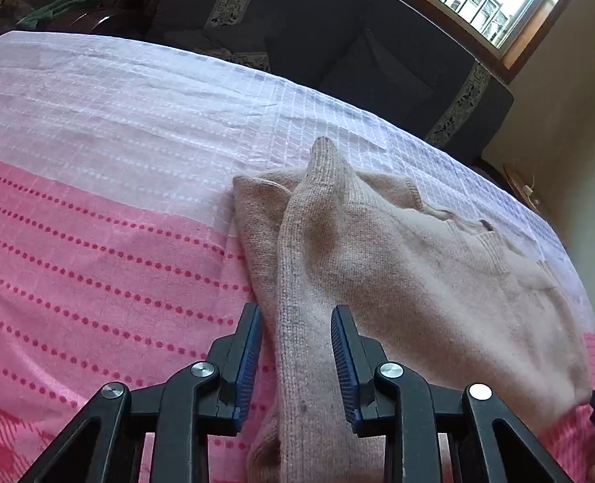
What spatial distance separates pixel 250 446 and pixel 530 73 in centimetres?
192.1

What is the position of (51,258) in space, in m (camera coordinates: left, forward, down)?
(0.130, 0.121, 0.010)

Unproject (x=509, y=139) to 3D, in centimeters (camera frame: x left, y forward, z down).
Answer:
(-123.8, 136.6, -58.2)

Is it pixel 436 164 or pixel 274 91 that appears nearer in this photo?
pixel 274 91

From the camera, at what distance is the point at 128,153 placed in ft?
0.60

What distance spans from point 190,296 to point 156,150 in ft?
0.38

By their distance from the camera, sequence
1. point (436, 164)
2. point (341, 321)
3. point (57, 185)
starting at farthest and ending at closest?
point (436, 164) > point (57, 185) > point (341, 321)

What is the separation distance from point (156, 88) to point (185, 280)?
20.4 cm

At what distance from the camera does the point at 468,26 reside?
3.397 ft

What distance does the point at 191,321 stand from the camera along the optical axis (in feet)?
0.46

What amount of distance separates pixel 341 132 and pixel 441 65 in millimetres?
1040

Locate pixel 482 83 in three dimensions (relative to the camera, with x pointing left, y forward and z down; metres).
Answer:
(-0.826, 1.025, -0.699)

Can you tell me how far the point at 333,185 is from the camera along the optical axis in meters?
0.19

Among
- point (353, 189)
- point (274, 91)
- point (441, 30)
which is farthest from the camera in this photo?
point (441, 30)

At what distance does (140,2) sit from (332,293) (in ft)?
4.23

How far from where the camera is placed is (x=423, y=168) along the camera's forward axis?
379 millimetres

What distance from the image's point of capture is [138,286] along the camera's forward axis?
0.453 ft

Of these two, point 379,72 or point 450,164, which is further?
point 379,72

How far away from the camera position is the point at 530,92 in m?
1.17

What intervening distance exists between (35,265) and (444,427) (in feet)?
0.61

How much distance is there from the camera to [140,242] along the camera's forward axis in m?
0.15

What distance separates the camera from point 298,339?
12.9cm

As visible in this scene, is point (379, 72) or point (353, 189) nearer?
point (353, 189)
